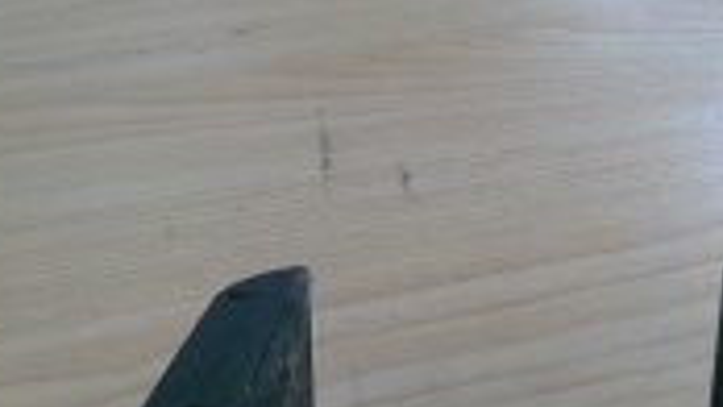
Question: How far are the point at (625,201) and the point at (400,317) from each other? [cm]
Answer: Approximately 6.8 centimetres

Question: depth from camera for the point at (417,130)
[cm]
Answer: Approximately 26.3 centimetres

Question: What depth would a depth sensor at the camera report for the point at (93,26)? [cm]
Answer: Approximately 33.0 centimetres

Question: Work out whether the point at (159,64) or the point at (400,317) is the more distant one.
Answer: The point at (159,64)

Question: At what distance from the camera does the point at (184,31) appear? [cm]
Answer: Approximately 32.2 centimetres

